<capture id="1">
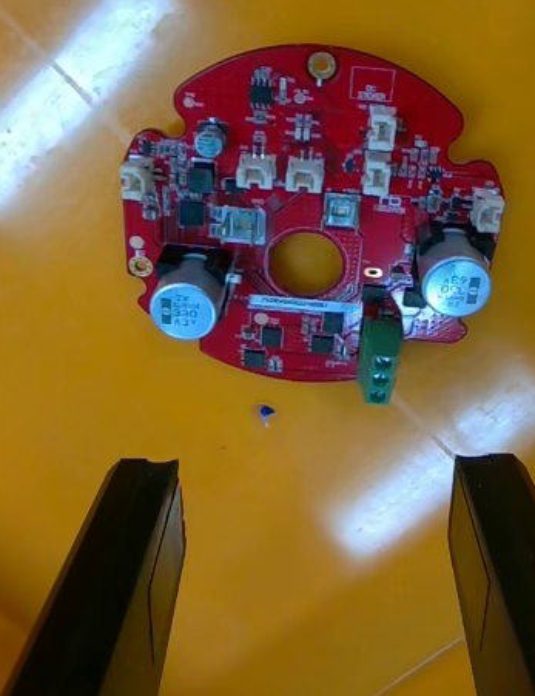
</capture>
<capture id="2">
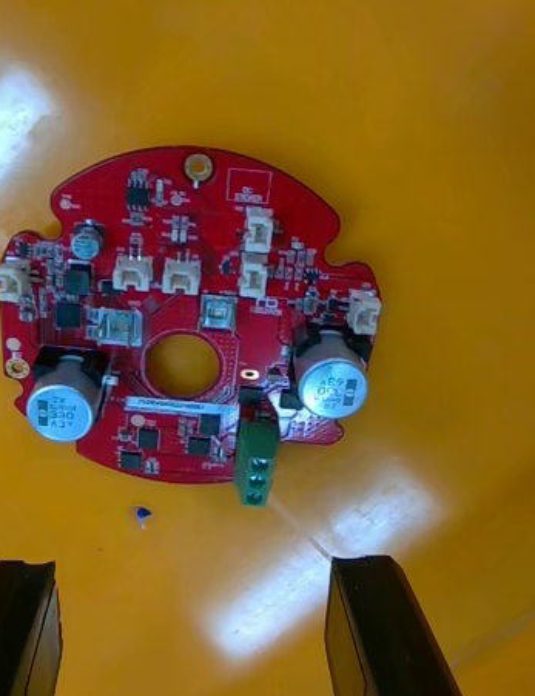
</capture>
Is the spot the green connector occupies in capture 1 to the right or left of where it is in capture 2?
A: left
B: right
B
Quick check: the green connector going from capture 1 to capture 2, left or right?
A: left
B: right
A
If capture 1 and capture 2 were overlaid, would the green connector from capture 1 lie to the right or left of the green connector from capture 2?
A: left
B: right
B
